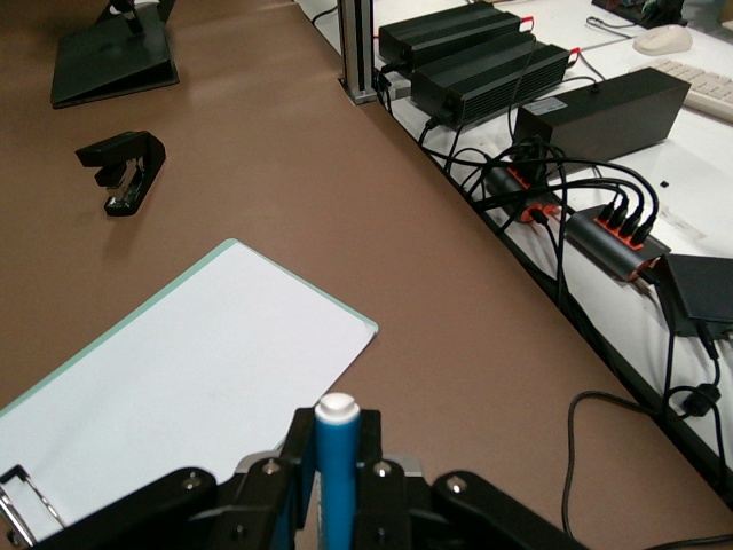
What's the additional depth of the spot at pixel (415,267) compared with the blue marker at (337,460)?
34.8 centimeters
